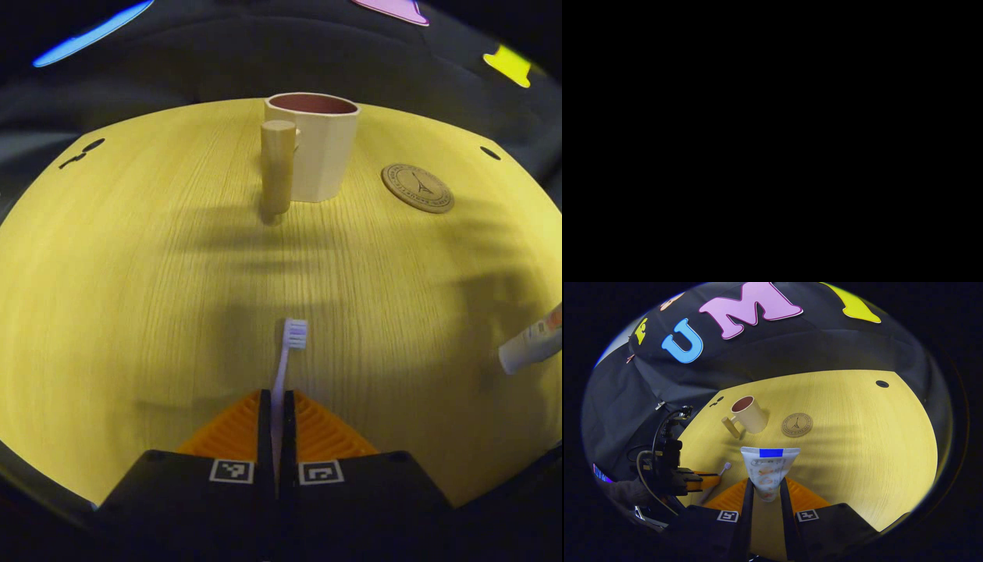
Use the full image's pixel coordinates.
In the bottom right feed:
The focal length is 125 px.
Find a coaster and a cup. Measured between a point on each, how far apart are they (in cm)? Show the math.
Coaster: at (797, 424), depth ≈ 32.7 cm
Cup: at (749, 414), depth ≈ 33.4 cm
Gap in the image plane ≈ 13.2 cm
Depth gap = 33.4 - 32.7 = 0.7 cm
Total distance = √(gap in the image plane² + depth gap²) = √(13.2² + 0.7²) = 13.2 cm
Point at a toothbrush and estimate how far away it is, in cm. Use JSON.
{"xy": [726, 467], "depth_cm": 31.7}
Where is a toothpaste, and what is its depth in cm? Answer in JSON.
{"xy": [769, 468], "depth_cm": 11.6}
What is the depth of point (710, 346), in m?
0.450
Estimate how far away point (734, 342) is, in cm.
42.9
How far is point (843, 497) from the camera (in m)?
0.148
